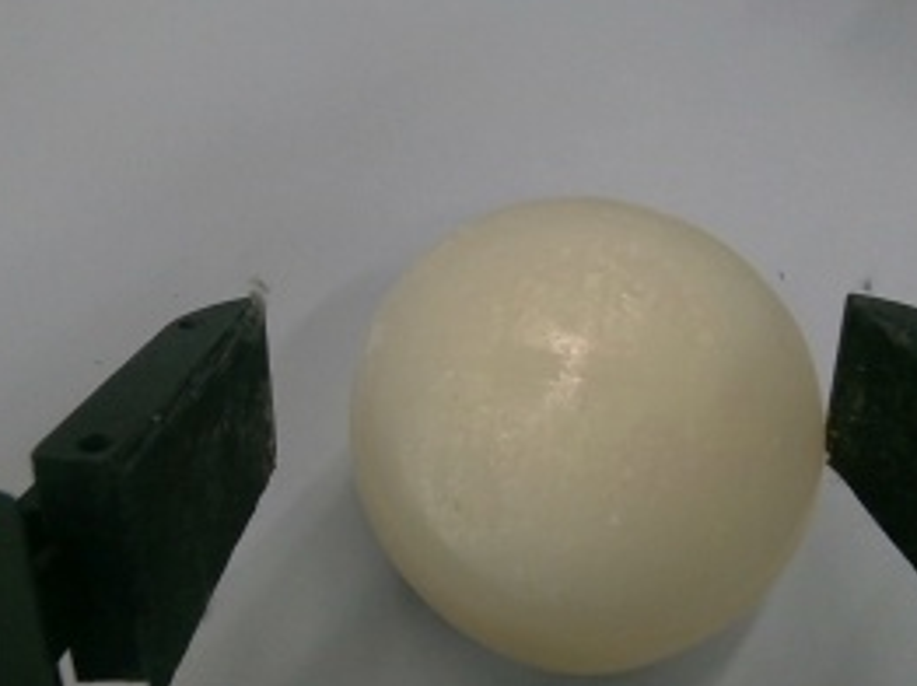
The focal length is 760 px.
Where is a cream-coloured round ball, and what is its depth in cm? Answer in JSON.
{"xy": [589, 411], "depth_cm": 9.9}
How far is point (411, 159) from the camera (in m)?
0.162
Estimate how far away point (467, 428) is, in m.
0.098
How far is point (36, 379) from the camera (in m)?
0.138
